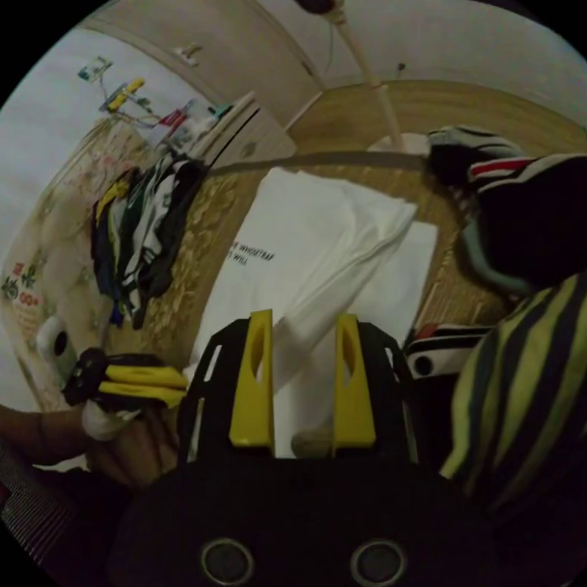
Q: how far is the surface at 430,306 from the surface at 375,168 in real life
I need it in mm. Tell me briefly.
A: Roughly 303 mm in a straight line.
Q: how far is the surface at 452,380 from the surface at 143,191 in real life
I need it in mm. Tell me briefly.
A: Roughly 1263 mm in a straight line.
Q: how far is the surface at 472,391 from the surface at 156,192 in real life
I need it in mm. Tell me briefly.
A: Roughly 1240 mm in a straight line.
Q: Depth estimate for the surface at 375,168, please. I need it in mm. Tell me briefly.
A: About 384 mm.
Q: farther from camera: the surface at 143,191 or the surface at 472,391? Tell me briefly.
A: The surface at 143,191 is the more distant one.
